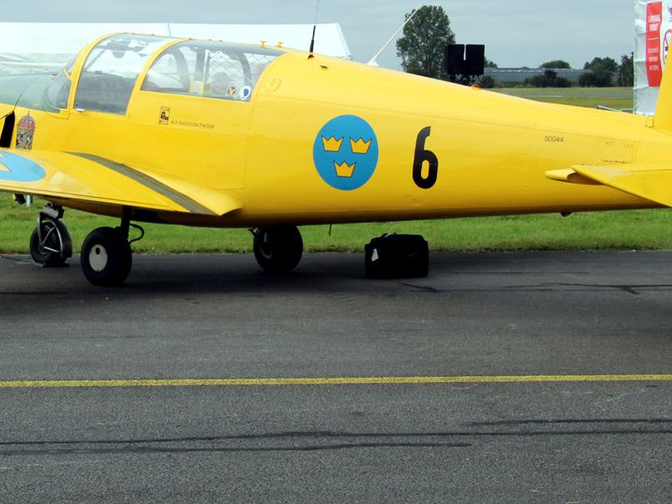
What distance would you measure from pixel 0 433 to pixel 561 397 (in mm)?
3032

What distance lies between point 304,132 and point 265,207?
2.54ft

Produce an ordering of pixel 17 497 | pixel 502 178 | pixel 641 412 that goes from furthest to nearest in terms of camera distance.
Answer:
1. pixel 502 178
2. pixel 641 412
3. pixel 17 497

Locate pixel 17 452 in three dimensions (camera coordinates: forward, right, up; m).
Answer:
(5.58, -1.48, -0.93)

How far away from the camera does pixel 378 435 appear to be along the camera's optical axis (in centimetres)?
604

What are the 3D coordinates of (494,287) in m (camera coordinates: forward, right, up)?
(10.98, 1.38, -0.30)

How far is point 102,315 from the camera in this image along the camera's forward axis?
30.3 ft

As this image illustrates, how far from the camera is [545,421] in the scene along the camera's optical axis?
251 inches

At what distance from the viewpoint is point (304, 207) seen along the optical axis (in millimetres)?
10196

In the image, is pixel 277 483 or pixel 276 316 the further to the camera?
pixel 276 316

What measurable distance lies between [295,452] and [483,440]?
3.06 feet

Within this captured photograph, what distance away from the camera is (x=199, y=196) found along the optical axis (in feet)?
34.1

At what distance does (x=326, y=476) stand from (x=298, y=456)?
0.31 meters

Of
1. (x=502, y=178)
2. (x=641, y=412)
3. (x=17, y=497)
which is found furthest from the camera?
(x=502, y=178)

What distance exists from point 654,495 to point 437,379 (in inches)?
83.4

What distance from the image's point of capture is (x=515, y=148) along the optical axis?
9410mm

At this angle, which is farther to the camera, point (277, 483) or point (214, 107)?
point (214, 107)

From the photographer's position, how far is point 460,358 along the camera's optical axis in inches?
309

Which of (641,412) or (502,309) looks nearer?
(641,412)

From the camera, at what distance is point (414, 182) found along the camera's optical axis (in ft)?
31.9

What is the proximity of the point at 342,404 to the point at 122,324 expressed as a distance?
9.21 ft

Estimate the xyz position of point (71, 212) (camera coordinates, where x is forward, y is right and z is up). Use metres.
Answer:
(17.61, -3.90, 0.58)

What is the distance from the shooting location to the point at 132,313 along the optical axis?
30.8 ft
